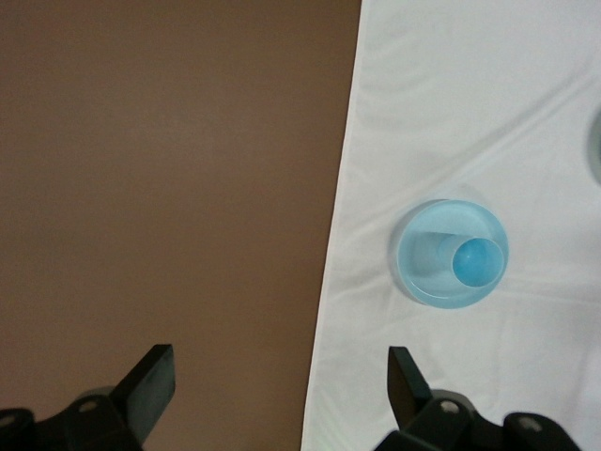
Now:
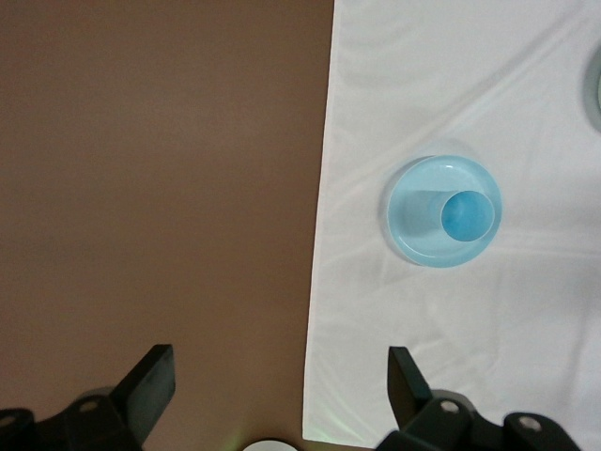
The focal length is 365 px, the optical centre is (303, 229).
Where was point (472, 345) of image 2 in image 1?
[473, 386]
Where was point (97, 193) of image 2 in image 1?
[107, 216]
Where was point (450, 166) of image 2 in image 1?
[460, 210]
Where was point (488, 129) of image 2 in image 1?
[498, 176]
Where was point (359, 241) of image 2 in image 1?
[367, 278]
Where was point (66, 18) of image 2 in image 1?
[92, 44]
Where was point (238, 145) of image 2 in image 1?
[253, 177]
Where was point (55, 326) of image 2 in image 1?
[52, 349]
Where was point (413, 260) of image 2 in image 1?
[420, 300]
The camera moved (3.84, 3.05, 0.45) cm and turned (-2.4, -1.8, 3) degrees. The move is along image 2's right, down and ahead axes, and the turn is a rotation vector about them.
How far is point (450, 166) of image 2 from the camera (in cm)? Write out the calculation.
Match in image 1: (460, 210)
Lens distortion: small
With the camera's turn undone = (460, 210) rotated by (2.4, 1.8, -3) degrees = (473, 186)
Parallax in x = 473 − 450 = 23 px
Pixels from centre = 473 − 303 = 170 px
Depth = (focal length × move right − pixels from centre × move ahead) / parallax = (365 × 3.84 − 170 × 0.45) / 23 = (1401.6 − 76.5) / 23 = 1325.1 / 23 = 57.6 cm
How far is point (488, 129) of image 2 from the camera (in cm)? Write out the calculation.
Match in image 1: (498, 176)
Lens distortion: small
With the camera's turn undone = (498, 176) rotated by (2.4, 1.8, -3) degrees = (511, 148)
Parallax in x = 511 − 488 = 23 px
Pixels from centre = 511 − 303 = 208 px
Depth = (focal length × move right − pixels from centre × move ahead) / parallax = (365 × 3.84 − 208 × 0.45) / 23 = (1401.6 − 93.6) / 23 = 1308 / 23 = 56.9 cm
